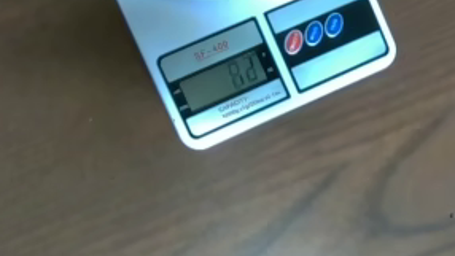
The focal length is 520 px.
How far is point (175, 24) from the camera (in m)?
0.316
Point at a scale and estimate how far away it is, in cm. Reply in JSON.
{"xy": [261, 34], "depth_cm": 32.5}
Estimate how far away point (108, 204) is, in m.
0.324
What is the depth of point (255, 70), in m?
0.325
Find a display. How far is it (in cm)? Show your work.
Location: (237, 73)
Edge pixels: (184, 97), (262, 64)
Span in pixels = √((262 − 184)² + (97 − 64)²) = 85 px
Physical span ≈ 5.3 cm
Distance from the camera = focal length × physical span ÷ span in pixels = 520 × 5.3 ÷ 85 = 32.4 cm
